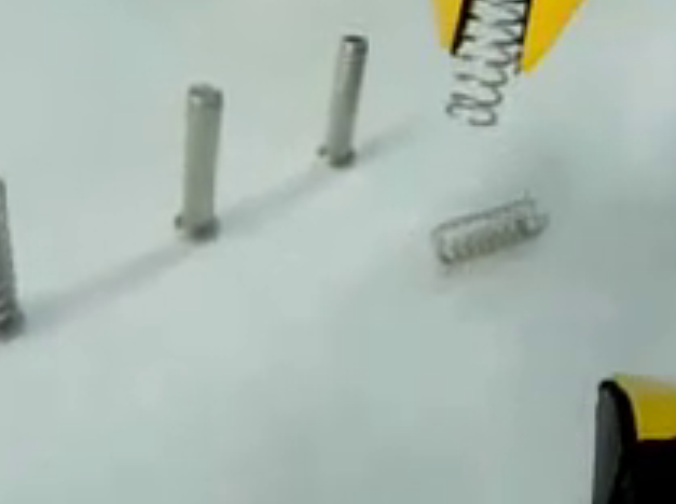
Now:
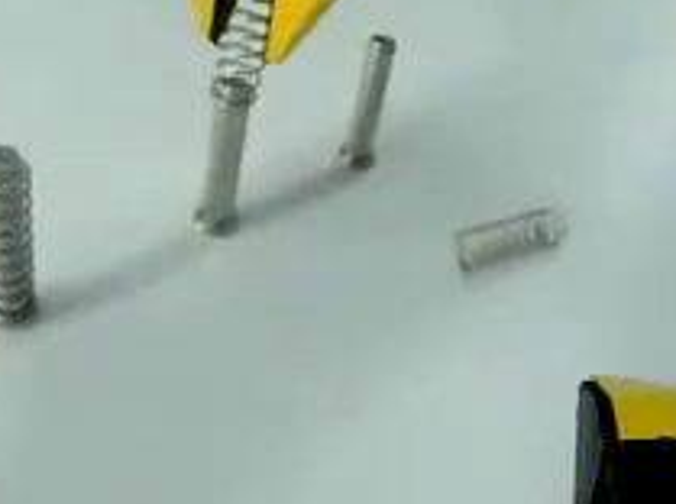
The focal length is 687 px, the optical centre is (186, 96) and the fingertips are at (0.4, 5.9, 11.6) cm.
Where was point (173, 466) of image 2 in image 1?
[155, 468]
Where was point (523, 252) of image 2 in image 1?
[504, 244]
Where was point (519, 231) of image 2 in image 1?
[499, 222]
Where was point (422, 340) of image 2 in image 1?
[405, 339]
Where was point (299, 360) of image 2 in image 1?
[279, 360]
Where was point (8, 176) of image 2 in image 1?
out of view
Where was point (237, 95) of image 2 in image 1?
[207, 102]
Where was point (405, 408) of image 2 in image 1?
[387, 405]
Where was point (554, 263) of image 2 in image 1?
[537, 254]
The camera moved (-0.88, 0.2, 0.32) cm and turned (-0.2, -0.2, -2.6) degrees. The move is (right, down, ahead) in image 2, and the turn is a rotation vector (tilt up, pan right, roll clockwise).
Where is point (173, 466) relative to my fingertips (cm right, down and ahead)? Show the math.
In image 1: (155, 468)
Lens distortion: too large to triangulate
Depth ≈ 15.8 cm
Right of the camera ≈ -0.4 cm
Down from the camera ≈ 9.5 cm
Offset = (right, down, depth) - fingertips = (-0.4, 9.5, 15.8) - (0.4, 5.9, 11.6) = (-0.8, 3.6, 4.2) cm
If I closed now, would that point be between the fingertips? no
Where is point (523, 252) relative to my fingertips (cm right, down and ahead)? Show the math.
In image 1: (504, 244)
Lens distortion: too large to triangulate
Depth ≈ 24.6 cm
Right of the camera ≈ 13.4 cm
Down from the camera ≈ 6.2 cm
Offset = (right, down, depth) - fingertips = (13.4, 6.2, 24.6) - (0.4, 5.9, 11.6) = (13.0, 0.3, 13.0) cm
If I closed now, would that point be between the fingertips? no
